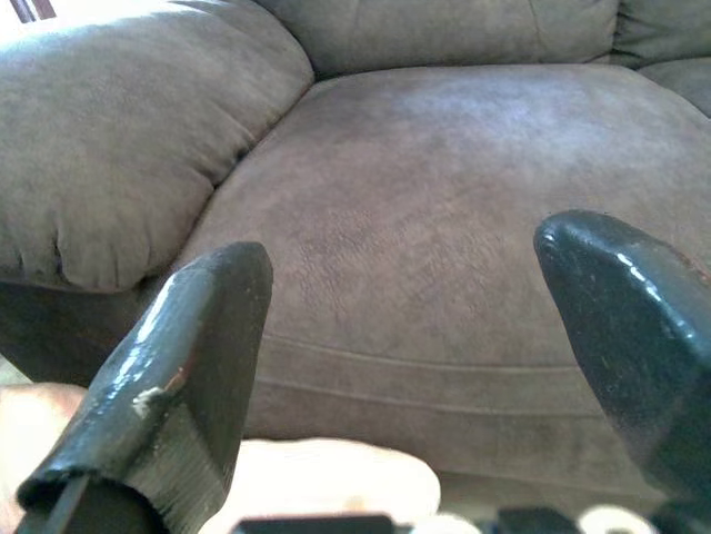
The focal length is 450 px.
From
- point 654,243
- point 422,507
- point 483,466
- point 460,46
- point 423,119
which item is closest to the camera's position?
point 654,243

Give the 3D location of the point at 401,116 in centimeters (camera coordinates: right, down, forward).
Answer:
(5.1, -15.0, 47.2)

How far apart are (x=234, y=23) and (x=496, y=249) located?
1.545 ft

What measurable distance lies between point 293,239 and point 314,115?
227 millimetres

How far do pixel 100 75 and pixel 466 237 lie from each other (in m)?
0.325

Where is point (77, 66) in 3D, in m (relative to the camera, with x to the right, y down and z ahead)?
(-0.225, -0.158, 0.367)

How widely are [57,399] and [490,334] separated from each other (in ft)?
1.246

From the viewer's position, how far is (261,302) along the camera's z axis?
0.094 m

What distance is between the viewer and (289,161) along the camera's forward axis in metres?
0.432

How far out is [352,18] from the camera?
64.4 centimetres

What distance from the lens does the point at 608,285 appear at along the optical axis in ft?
0.245

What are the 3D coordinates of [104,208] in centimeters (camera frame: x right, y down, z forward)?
(-17.2, -3.5, 31.2)

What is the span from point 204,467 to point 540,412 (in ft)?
1.006

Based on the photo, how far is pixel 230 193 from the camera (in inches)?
16.22

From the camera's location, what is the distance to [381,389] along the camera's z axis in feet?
1.097

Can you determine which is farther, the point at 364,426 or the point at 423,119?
the point at 423,119

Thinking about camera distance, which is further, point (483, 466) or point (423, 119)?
point (423, 119)

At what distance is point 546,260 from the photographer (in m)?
0.098

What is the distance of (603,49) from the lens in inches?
24.81

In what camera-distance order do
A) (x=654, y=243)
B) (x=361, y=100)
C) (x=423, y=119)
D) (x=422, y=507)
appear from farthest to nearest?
1. (x=361, y=100)
2. (x=423, y=119)
3. (x=422, y=507)
4. (x=654, y=243)

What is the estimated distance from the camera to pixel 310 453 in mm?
345

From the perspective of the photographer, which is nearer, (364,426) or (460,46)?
(364,426)

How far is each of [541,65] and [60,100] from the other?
551mm
